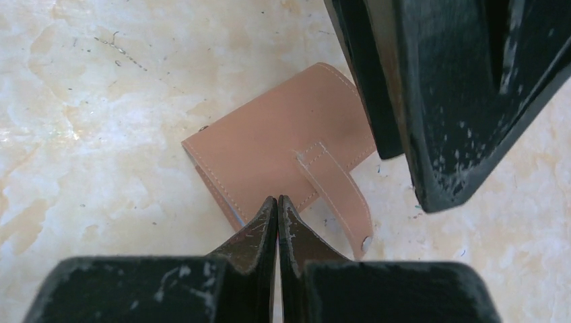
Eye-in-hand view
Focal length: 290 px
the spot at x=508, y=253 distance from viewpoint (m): 0.28
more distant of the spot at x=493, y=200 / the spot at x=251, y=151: spot at x=493, y=200
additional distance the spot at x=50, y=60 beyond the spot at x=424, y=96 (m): 0.10
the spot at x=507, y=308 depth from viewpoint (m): 0.28
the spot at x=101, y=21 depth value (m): 0.17
